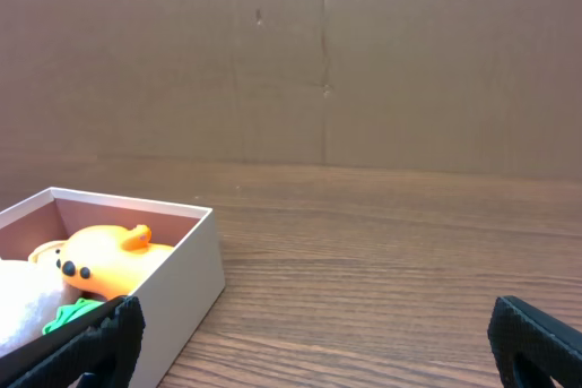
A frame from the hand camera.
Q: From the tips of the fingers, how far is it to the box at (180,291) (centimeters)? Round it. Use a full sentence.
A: The separation between the fingertips and the box at (180,291) measures 23 cm.
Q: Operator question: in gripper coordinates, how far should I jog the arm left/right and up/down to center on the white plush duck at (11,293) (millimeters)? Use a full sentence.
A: The in-plane displacement from the gripper axis to the white plush duck at (11,293) amounts to 231 mm to the left and 122 mm down.
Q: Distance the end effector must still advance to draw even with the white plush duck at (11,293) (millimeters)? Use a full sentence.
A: Along the tool axis, the white plush duck at (11,293) sits beyond the tool tip by 145 mm.
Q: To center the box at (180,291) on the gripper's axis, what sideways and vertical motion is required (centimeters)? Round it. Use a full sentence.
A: The sideways and vertical offset from the gripper's axis to the box at (180,291) is 10 cm to the left and 13 cm down.
